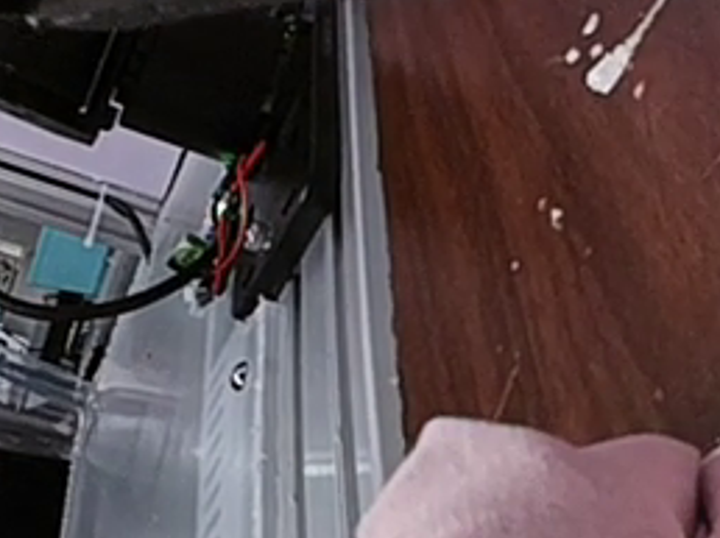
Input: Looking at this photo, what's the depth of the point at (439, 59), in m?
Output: I'd estimate 0.26 m.
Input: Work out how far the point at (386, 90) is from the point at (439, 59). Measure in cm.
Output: 4 cm or so.
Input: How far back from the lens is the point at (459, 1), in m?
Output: It's 0.26 m away.
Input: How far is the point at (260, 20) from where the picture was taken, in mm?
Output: Its depth is about 374 mm.
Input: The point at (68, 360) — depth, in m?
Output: It's roughly 0.85 m from the lens.
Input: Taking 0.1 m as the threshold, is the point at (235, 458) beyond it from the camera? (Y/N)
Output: Y
